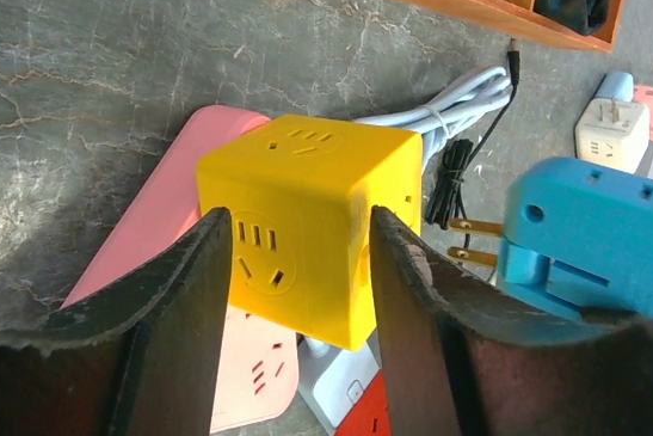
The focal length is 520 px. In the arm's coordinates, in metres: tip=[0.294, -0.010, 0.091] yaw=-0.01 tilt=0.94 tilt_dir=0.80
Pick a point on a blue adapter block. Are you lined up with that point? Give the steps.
Blue adapter block: pixel (618, 241)
Spot straight below the gripper: (278, 207)
Error right in the image ≈ 0.047 m
Error up in the image ≈ -0.001 m
Image right, in the arm's axes = (cos(yaw), sin(yaw)) = (cos(-0.01), sin(-0.01)) = (1.000, -0.010)
Image up, in the arm's axes = (-sin(yaw), cos(yaw)) = (0.010, 1.000)
Move = error right × image right + error up × image up = 0.047 × (1.000, -0.010) + (-0.001) × (0.010, 1.000) = (0.047, -0.001) m
Target = tip + move = (0.294, -0.010) + (0.047, -0.001) = (0.341, -0.011) m
Length of the move = √(0.047² + (-0.001)²) = 0.047 m
Lined up (within 0.02 m)? 0.047 ≥ 0.02, so no
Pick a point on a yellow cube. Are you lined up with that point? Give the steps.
Yellow cube: pixel (299, 178)
Spot straight below the gripper: (278, 207)
Error right in the image ≈ 0.006 m
Error up in the image ≈ 0.008 m
Image right, in the arm's axes = (cos(yaw), sin(yaw)) = (cos(-0.01), sin(-0.01)) = (1.000, -0.010)
Image up, in the arm's axes = (-sin(yaw), cos(yaw)) = (0.010, 1.000)
Move = error right × image right + error up × image up = 0.006 × (1.000, -0.010) + 0.008 × (0.010, 1.000) = (0.006, 0.008) m
Target = tip + move = (0.294, -0.010) + (0.006, 0.008) = (0.300, -0.002) m
Length of the move = √(0.006² + 0.008²) = 0.010 m
Lined up (within 0.02 m)? 0.010 < 0.02, so yes
